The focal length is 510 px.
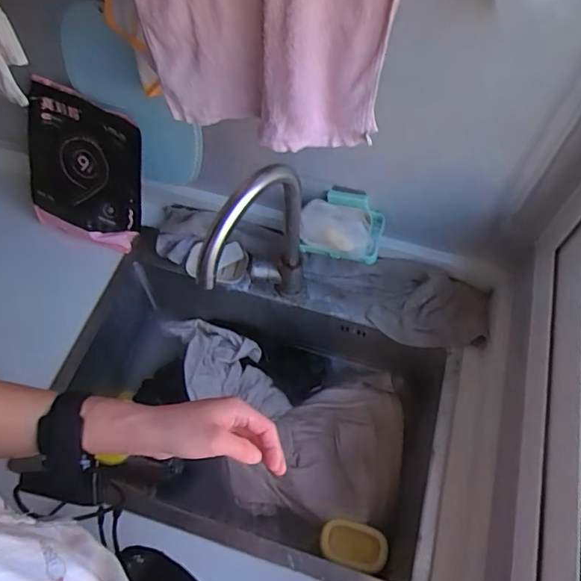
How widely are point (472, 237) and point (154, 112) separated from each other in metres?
0.52

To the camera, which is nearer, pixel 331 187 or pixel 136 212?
pixel 331 187

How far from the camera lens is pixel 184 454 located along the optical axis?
43.1 cm

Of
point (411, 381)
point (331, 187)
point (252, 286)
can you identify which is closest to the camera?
point (331, 187)

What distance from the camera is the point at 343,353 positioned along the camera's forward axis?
96.8 cm

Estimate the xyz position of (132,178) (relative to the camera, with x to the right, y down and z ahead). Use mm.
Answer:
(-258, -182, 827)

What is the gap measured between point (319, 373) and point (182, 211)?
0.39 metres

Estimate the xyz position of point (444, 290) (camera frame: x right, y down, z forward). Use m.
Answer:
(0.253, 0.001, 0.838)

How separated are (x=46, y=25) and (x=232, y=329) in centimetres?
57.2

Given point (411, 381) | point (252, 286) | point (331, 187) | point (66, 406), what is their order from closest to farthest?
point (66, 406), point (331, 187), point (252, 286), point (411, 381)

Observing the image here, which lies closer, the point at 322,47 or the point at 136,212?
the point at 322,47

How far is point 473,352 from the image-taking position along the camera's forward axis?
2.671 feet

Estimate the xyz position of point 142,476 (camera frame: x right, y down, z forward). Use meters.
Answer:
(-0.248, 0.311, 0.852)

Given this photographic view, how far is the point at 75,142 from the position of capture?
80.0 cm

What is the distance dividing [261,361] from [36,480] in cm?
54.3

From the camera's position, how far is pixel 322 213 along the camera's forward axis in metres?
0.77

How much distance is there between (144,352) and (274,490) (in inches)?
13.40

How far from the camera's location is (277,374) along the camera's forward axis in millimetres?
952

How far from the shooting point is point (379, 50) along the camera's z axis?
0.45 m

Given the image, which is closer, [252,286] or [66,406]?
[66,406]

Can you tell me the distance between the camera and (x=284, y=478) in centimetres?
85.5

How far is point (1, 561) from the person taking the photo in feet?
0.82

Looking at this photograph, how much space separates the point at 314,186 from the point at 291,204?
5.89 inches
